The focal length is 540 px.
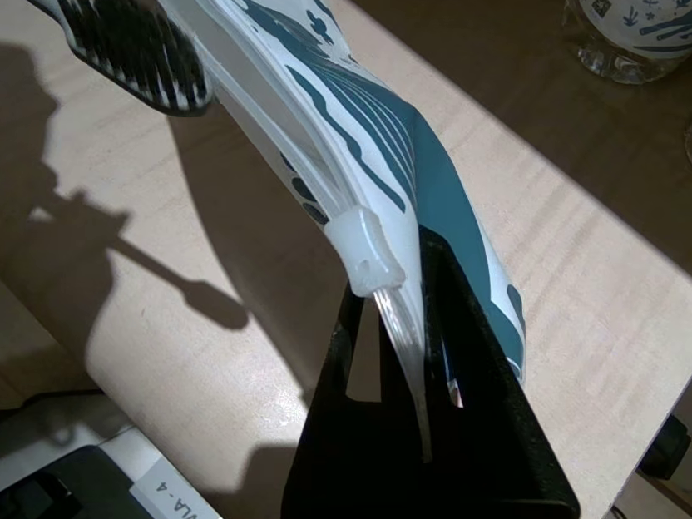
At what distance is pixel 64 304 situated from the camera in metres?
0.208

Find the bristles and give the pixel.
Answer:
(134, 42)

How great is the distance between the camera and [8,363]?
3.106 feet

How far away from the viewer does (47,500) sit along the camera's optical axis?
25.78 inches

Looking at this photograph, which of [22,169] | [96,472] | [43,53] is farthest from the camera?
[96,472]

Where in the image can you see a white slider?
(365, 254)

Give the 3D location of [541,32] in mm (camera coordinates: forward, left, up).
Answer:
(285, -105, 122)

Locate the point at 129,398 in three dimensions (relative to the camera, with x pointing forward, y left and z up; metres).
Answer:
(0.201, 0.080, -0.051)

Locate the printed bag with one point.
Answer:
[354, 125]

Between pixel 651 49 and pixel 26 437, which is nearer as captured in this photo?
pixel 651 49

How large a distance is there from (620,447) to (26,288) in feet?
0.798

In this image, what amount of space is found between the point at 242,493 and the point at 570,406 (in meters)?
0.133

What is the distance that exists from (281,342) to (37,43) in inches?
7.35

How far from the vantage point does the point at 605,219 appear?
0.249 m

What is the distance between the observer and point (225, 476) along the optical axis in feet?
0.638

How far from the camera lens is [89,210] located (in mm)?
224

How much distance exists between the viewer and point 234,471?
7.69 inches

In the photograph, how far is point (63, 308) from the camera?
208mm

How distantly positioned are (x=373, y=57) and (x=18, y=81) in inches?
6.54

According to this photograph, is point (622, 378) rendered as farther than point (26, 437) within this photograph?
No
